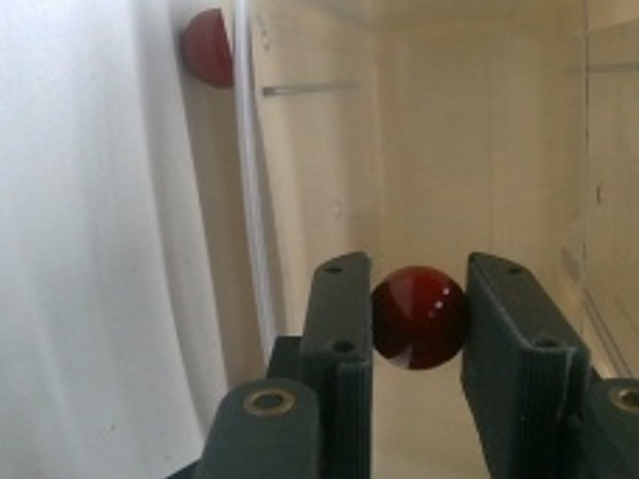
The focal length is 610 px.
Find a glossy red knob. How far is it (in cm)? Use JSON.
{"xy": [418, 317], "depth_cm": 9.7}
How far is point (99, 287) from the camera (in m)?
0.106
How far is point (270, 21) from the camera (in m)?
0.124
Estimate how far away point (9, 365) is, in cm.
8.5
